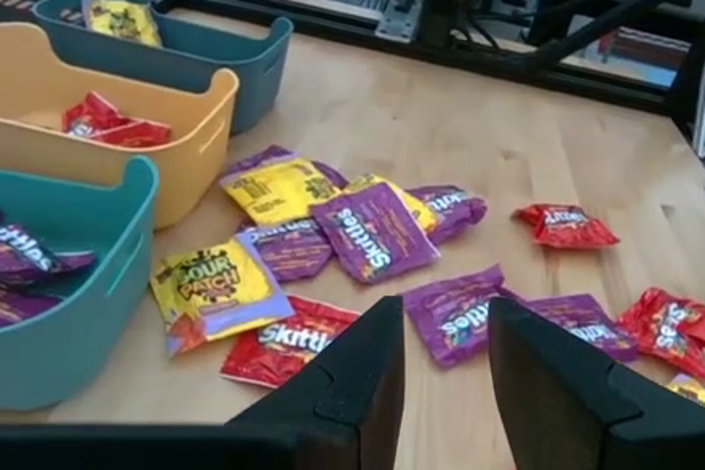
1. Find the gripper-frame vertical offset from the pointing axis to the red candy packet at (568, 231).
9.8 cm down
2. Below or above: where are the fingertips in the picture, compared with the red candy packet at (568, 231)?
below
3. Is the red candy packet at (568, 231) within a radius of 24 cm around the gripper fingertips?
nope
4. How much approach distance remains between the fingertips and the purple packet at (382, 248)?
approximately 26.7 cm
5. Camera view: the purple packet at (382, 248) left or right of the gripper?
left
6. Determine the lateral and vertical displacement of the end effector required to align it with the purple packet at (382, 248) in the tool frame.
2.9 cm left and 9.0 cm down
